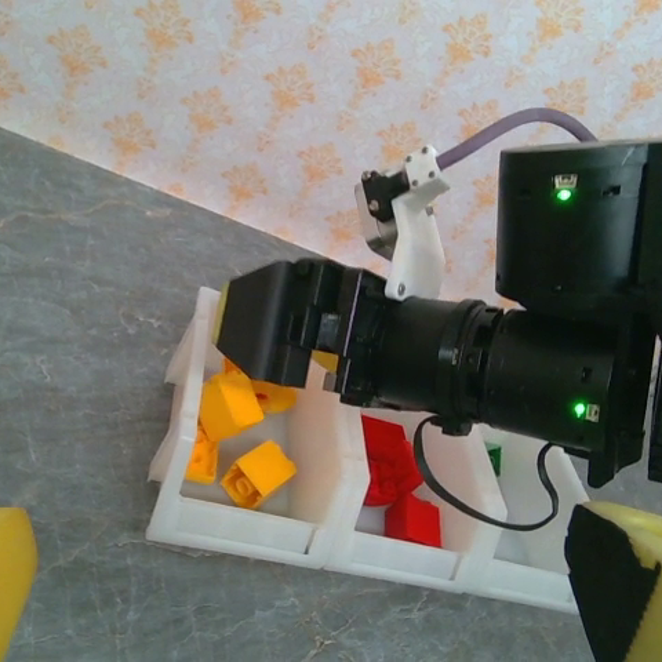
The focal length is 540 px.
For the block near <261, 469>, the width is 0.034 m.
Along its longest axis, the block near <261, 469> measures 0.049 m.
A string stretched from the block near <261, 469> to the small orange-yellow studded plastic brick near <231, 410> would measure 0.047 m.
